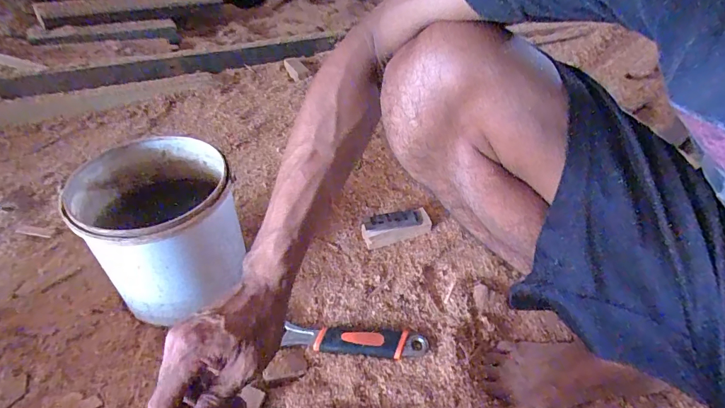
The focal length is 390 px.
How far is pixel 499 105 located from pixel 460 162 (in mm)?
50

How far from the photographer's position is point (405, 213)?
63.0 cm

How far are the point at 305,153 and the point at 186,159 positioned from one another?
0.874 ft

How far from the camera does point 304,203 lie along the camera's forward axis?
0.340 m

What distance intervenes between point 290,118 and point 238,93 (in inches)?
7.78

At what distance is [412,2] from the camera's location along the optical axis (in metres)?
0.278

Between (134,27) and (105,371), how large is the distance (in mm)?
1597

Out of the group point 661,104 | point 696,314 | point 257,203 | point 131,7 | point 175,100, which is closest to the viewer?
point 696,314

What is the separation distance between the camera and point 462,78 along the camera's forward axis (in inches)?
10.49

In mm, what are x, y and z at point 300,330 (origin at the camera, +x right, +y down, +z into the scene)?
(-80, 164, 508)

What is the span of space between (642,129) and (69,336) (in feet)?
2.160

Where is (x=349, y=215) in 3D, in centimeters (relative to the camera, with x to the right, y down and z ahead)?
(-2.3, 1.9, 67.3)

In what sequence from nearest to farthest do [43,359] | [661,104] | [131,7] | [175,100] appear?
[43,359], [661,104], [175,100], [131,7]

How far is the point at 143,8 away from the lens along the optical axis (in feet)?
4.876

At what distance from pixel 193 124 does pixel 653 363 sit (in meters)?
0.944

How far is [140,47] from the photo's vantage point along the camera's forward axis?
3.786 feet

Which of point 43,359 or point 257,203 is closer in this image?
point 43,359

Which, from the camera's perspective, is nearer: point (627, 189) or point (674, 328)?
point (627, 189)

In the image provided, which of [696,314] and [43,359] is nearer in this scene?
[696,314]

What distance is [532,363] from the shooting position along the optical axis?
0.496 m

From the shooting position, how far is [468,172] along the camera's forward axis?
30.2 centimetres

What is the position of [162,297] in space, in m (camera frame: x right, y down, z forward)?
(-0.241, 0.112, 0.470)

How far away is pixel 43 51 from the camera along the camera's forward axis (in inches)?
46.34
